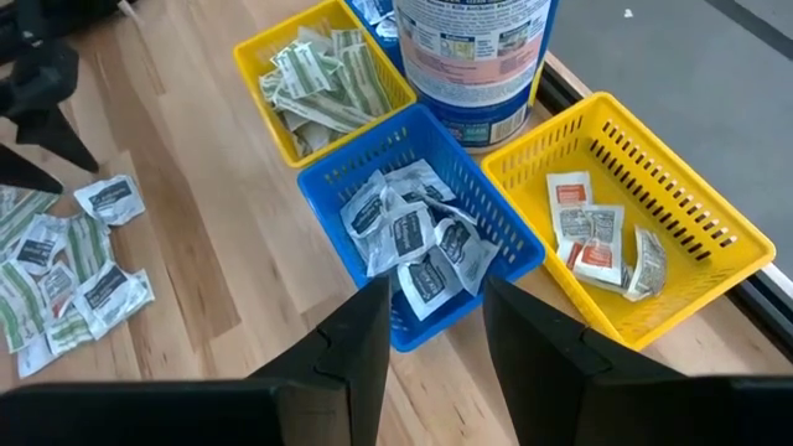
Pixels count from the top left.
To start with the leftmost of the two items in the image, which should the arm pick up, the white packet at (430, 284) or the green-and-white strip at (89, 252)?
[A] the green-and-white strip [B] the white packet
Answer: [A]
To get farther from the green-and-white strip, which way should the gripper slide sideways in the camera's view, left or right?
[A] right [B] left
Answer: [A]
